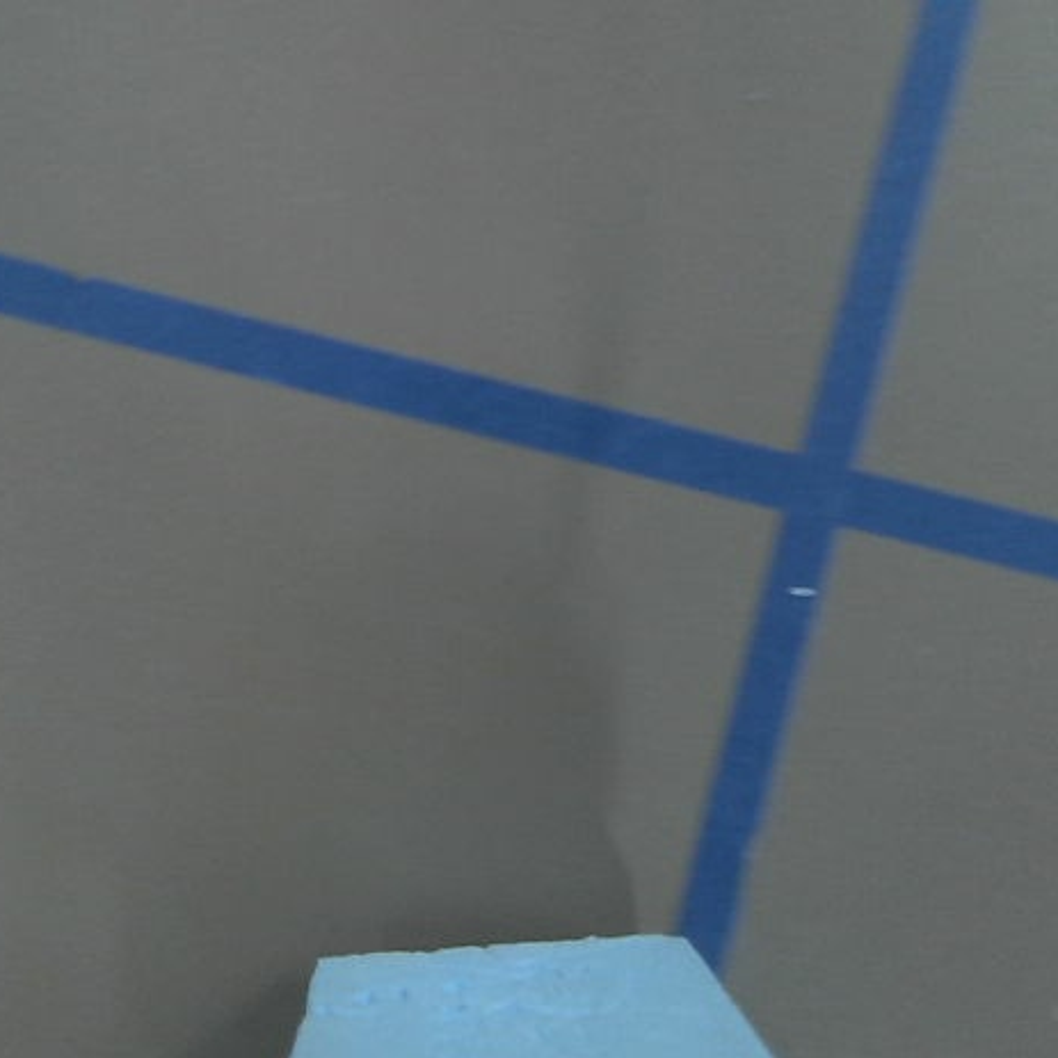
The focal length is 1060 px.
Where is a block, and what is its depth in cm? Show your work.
Position in the image: (597, 1015)
Edges: (307, 1015), (741, 1015)
Size in the image = 741 - 307 = 434 px
Physical size ≈ 5.7 cm
Depth = focal length × physical size / size in the image = 1060 × 5.7 / 434 = 13.9 cm
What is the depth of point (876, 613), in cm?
18.4
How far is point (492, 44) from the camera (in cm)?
18.5
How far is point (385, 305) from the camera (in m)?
0.184
